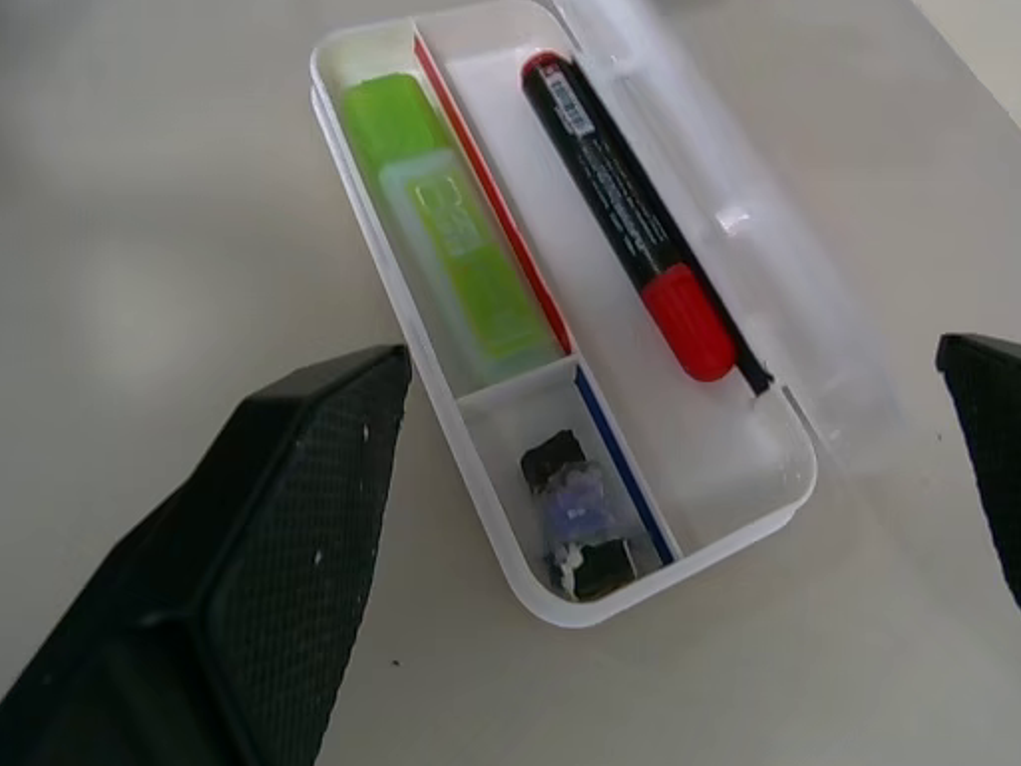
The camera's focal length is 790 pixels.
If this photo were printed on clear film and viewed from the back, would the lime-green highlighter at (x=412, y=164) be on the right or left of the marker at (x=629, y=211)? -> right
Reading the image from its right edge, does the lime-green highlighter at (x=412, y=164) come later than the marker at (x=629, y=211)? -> yes
